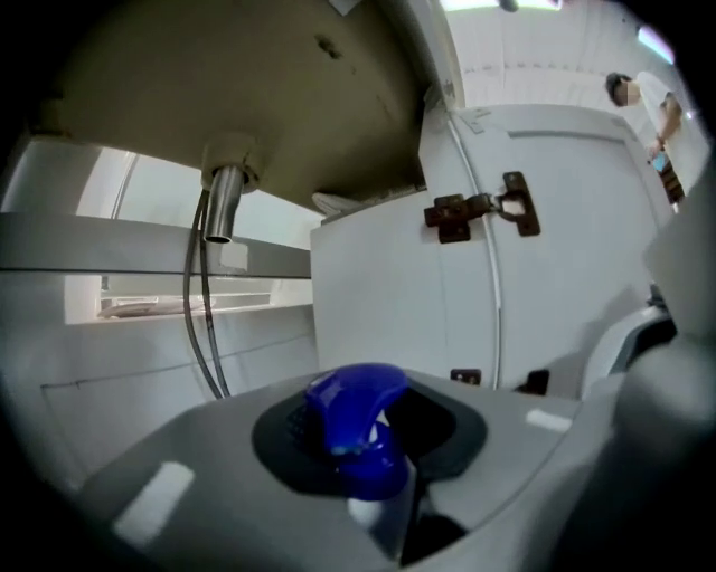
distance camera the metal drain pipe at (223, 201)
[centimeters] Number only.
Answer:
13.9
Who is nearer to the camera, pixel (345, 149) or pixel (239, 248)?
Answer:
pixel (345, 149)
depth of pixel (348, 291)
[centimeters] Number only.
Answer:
21.0
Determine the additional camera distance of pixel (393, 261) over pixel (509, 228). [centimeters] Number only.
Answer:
6.9
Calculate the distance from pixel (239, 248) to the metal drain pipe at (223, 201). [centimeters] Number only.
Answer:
18.8
